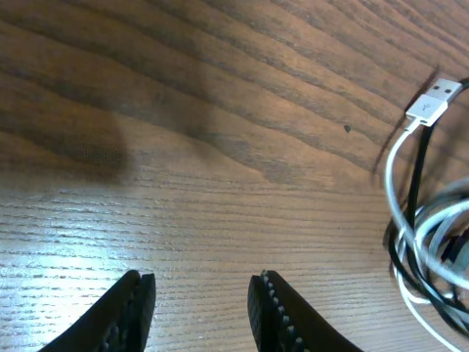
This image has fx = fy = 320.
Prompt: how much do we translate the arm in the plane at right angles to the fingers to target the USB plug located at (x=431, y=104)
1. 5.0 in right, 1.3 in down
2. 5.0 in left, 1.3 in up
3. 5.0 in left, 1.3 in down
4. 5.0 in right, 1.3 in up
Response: 4

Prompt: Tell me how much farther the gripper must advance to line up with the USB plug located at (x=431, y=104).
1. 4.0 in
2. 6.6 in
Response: 1

